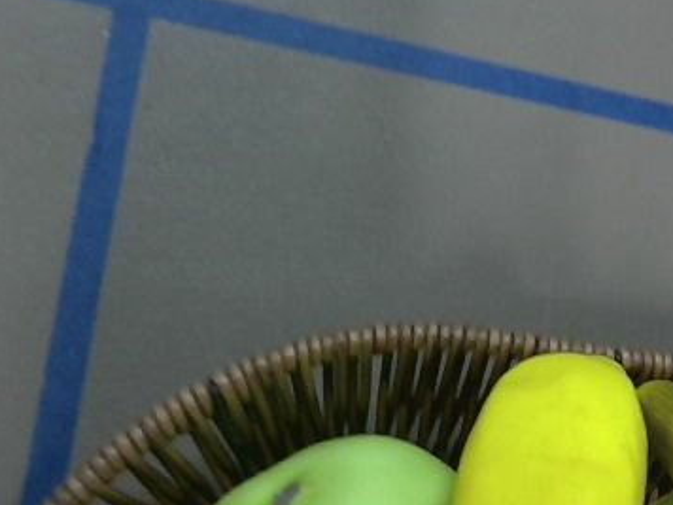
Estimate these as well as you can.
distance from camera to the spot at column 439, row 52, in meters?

0.272 meters.

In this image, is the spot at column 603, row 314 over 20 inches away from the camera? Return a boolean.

False

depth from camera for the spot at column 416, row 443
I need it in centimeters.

23.0 centimeters.

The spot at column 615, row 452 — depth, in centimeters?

15.2 centimeters.

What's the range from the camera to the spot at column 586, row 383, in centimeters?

16.3 centimeters.

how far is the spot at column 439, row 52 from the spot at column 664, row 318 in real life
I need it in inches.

4.4 inches.

